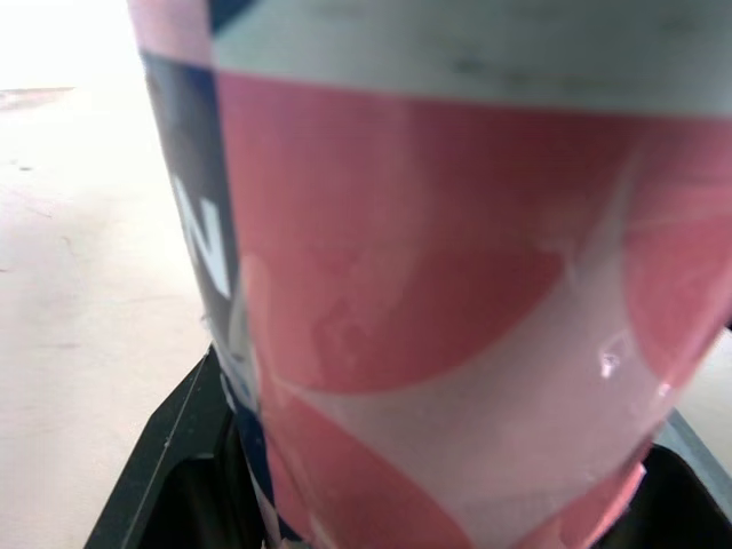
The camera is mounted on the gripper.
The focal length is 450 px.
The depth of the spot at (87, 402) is 110 millimetres.
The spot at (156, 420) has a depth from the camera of 67 millimetres.
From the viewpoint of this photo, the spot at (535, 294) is 48 millimetres away.
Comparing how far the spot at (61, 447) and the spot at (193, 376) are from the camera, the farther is the spot at (61, 447).
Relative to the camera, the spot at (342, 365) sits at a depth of 53 millimetres.
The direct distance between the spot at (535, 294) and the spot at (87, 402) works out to 110 millimetres.
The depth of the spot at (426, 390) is 52 millimetres.
